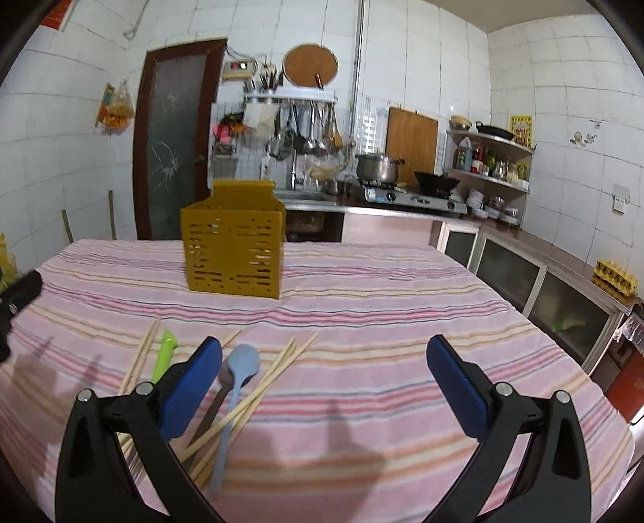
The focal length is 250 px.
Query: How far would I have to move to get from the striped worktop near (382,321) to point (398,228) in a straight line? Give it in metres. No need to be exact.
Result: 1.06
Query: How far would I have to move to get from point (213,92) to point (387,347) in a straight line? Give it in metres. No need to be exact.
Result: 1.77
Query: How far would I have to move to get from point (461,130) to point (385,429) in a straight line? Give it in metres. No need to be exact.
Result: 2.04
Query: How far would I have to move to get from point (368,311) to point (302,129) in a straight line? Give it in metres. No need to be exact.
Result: 1.40
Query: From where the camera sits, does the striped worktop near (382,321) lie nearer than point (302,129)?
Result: yes
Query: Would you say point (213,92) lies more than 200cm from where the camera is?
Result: no
